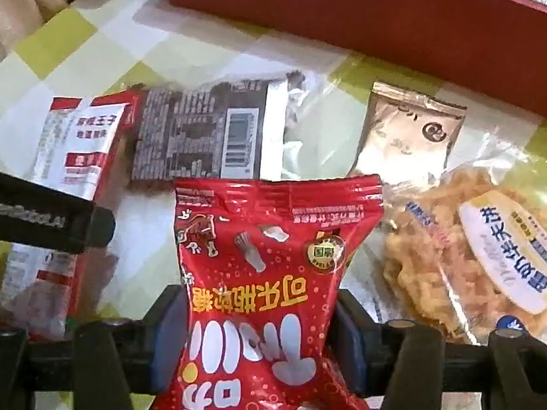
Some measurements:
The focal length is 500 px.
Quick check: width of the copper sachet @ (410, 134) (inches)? About 1.8 inches
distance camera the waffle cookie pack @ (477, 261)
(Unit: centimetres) About 17.5 centimetres
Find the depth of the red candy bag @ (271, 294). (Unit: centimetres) About 13.7 centimetres
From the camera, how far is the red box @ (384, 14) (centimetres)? About 24.1 centimetres
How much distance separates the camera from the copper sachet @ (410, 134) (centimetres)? About 23.7 centimetres
